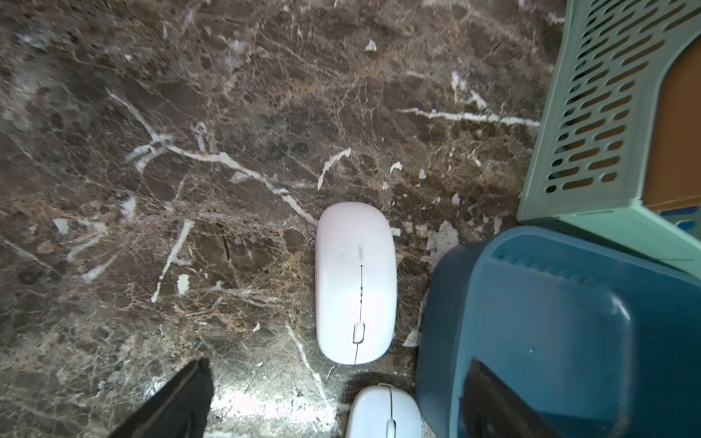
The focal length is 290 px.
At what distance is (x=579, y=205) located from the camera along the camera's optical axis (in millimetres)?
226

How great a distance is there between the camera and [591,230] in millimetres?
240

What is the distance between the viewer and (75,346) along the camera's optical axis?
17.4cm

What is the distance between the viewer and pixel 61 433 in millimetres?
169

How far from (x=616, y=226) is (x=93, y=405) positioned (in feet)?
1.220

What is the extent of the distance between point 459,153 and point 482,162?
25 millimetres

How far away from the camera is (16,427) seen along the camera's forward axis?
0.163m

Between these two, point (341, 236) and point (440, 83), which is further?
point (440, 83)

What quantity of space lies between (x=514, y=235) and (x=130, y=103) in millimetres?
275

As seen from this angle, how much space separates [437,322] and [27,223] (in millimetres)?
278

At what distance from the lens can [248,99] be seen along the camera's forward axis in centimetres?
21.7

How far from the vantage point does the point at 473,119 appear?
0.898 feet

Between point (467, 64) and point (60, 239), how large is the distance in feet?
1.143

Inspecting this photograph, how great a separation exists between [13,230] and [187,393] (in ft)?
0.644

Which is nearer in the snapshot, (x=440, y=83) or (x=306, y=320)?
(x=306, y=320)

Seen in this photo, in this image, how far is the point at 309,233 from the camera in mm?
224

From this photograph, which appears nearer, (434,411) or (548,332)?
(434,411)

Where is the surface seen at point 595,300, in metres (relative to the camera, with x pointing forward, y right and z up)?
(0.291, 0.233, -0.073)

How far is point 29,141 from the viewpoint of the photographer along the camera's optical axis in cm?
17.5

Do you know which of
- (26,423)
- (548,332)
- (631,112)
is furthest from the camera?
(548,332)

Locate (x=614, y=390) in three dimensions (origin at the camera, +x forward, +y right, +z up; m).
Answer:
(0.287, 0.246, -0.150)

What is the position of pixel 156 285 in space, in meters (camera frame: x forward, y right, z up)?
(0.190, -0.132, -0.042)

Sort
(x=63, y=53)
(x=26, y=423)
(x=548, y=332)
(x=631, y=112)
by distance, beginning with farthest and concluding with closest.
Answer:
(x=548, y=332) → (x=631, y=112) → (x=63, y=53) → (x=26, y=423)
